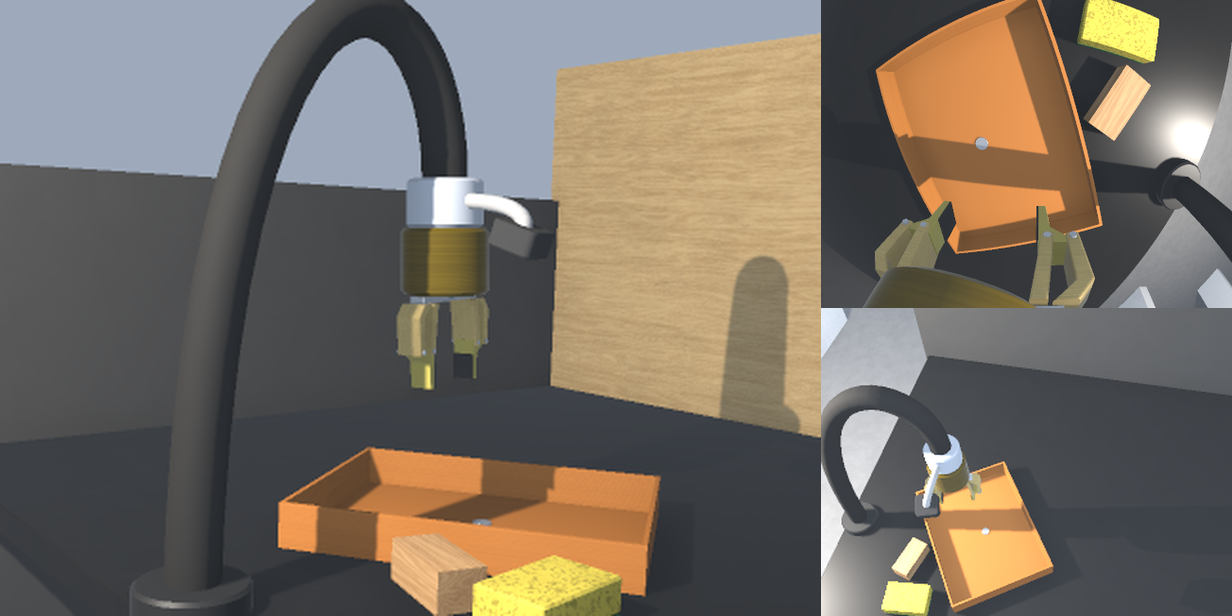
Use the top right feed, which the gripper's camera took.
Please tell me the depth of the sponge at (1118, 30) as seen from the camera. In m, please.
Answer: The depth is 0.191 m.
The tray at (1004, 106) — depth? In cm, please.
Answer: It's 26.3 cm away.
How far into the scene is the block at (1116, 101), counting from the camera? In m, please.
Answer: 0.218 m or so.
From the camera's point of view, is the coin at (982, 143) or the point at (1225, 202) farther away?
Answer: The point at (1225, 202) is the more distant one.
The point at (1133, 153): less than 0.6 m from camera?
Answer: yes
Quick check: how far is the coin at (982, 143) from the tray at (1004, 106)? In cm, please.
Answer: They're about 6.0 cm apart.
